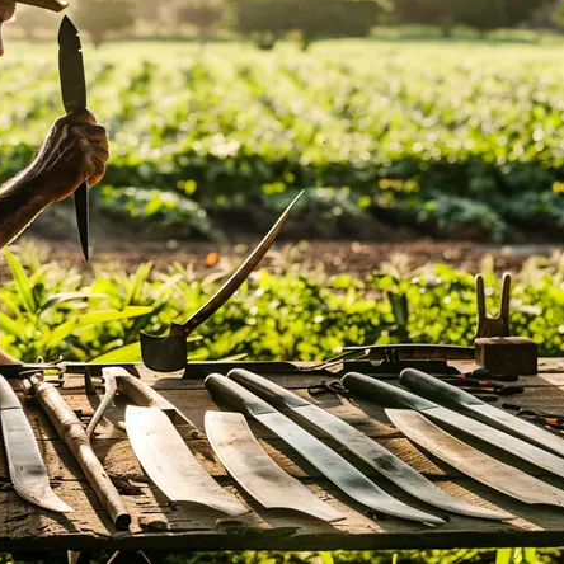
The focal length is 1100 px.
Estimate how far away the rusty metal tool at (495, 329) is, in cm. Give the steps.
Edges: (506, 272), (505, 378)
Real span across the line of sight ≈ 30.4 cm
Span in the image = √((506 − 505)² + (378 − 272)²) = 106 px
Distance = focal length × real span ÷ span in the image = 1100 × 30.4 ÷ 106 = 315.5 cm
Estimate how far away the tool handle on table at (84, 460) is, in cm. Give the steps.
Edges: (35, 375), (130, 526)
Real span across the line of sight ≈ 37.0 cm
Span in the image = √((130 − 35)² + (526 − 375)²) = 178 px
Distance = focal length × real span ÷ span in the image = 1100 × 37.0 ÷ 178 = 228.7 cm
